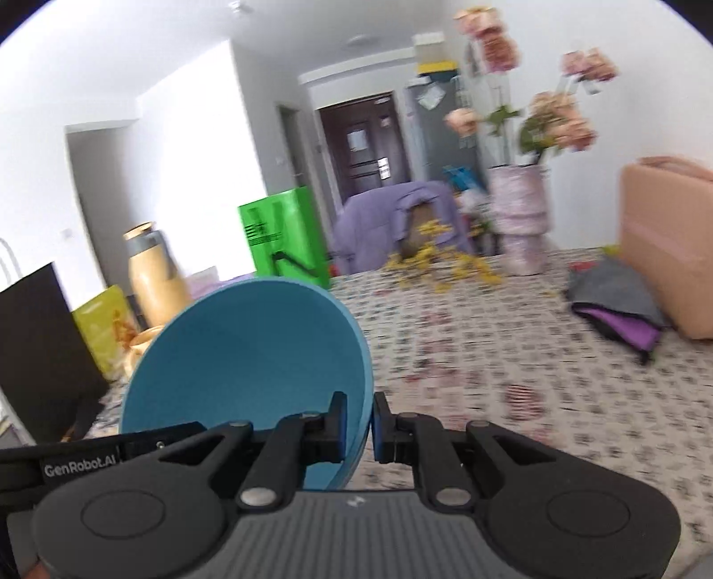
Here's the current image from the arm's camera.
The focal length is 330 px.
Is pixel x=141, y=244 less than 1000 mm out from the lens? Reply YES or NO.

YES

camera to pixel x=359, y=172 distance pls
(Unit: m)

4.857 m, roughly.

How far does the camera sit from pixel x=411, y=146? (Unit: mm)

Looks like 4494 mm.

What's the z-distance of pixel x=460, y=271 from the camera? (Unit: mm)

Close to 768 mm.

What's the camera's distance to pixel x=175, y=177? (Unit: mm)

Somewhere near 2950 mm.

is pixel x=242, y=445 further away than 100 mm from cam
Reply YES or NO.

NO

